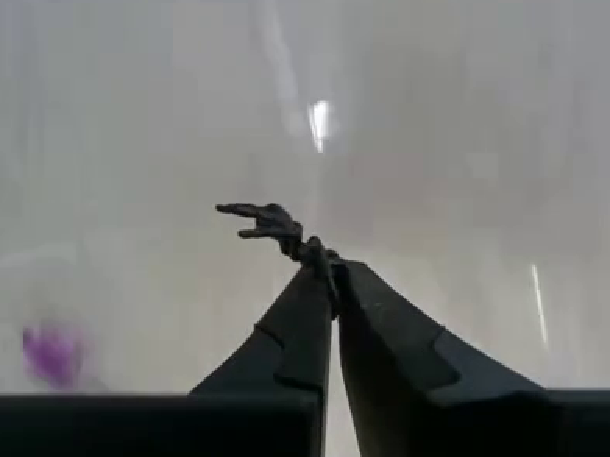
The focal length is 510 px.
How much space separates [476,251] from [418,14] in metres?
0.070

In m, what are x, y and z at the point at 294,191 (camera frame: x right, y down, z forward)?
(-0.003, -0.012, 0.155)

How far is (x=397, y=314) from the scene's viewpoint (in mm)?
82

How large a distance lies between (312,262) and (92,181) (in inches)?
3.75

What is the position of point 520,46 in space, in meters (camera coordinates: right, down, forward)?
(0.058, -0.049, 0.136)

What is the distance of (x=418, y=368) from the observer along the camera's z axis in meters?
0.066

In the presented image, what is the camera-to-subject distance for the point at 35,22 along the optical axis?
155 mm

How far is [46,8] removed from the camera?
15.4 centimetres

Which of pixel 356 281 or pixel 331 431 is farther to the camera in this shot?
pixel 331 431

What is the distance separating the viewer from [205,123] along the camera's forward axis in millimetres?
155

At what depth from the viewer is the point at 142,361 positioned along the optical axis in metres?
0.179

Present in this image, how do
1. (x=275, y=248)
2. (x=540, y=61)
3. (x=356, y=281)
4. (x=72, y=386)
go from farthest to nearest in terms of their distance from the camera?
(x=72, y=386) > (x=275, y=248) > (x=540, y=61) > (x=356, y=281)

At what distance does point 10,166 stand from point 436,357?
0.159 m

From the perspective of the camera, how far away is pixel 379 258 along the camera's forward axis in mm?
156

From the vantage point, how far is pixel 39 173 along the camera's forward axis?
6.60 inches

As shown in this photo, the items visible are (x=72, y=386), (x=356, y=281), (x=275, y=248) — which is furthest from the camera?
(x=72, y=386)

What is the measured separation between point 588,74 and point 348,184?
0.071 m

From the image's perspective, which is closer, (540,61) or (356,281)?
(356,281)

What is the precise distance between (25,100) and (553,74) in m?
0.161

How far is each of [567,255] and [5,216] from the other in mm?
182

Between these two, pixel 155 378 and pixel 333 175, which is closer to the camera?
pixel 333 175

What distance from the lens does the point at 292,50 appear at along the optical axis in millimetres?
145

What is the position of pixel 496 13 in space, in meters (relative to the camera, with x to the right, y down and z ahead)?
(0.051, -0.058, 0.135)
